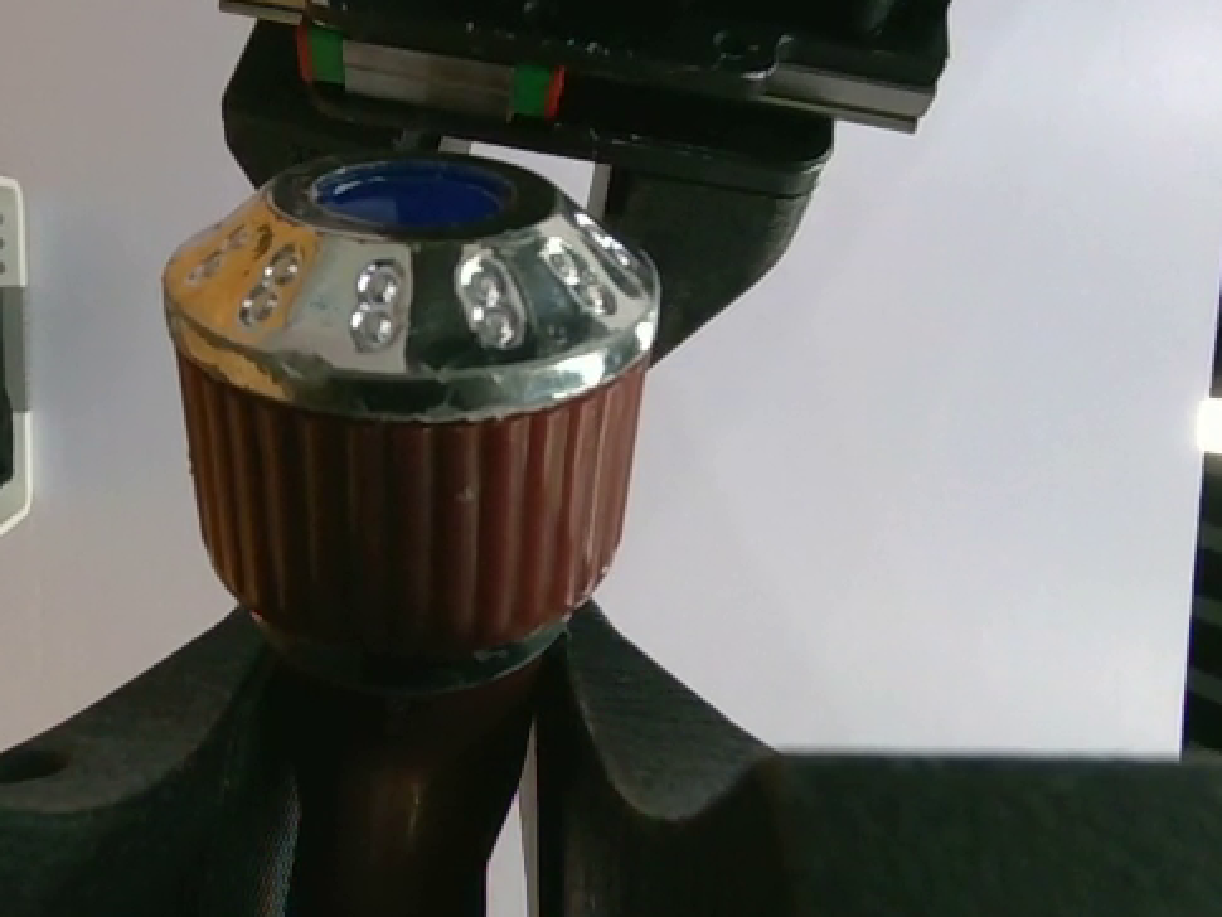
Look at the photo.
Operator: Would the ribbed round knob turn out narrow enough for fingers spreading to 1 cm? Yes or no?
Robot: no
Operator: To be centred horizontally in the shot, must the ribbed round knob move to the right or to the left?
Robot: right
